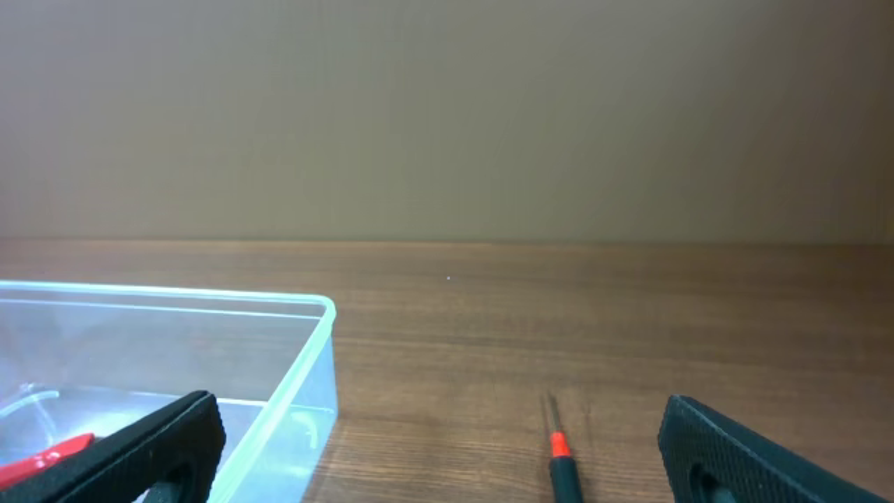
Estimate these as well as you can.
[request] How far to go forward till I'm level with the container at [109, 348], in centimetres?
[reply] 22.2 cm
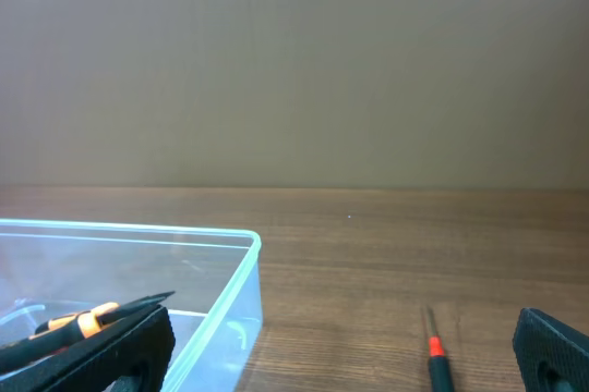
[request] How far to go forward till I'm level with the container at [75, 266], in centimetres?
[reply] 22.2 cm
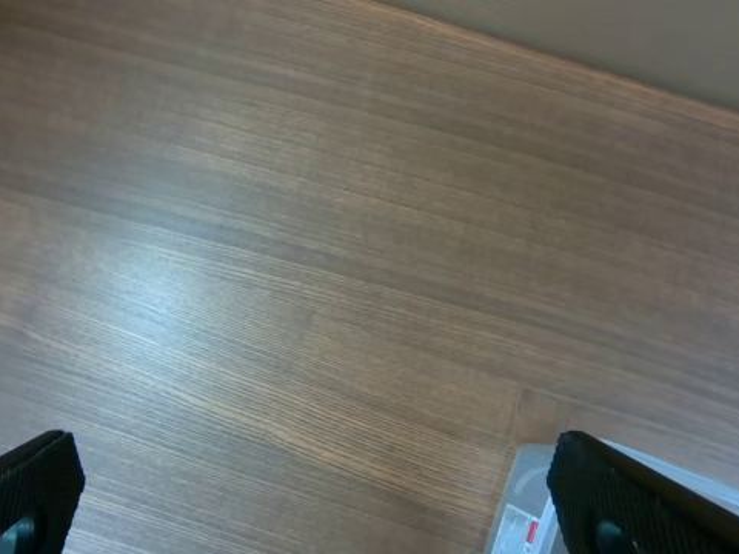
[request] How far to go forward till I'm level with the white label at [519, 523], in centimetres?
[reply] 16.3 cm
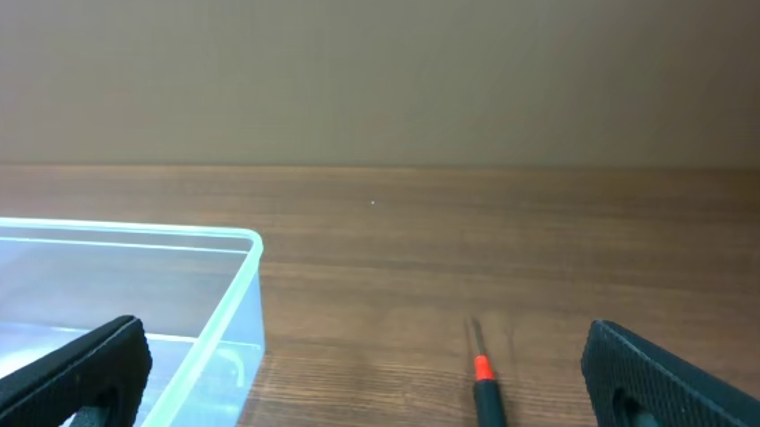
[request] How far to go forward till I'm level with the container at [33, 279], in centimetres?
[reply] 22.3 cm
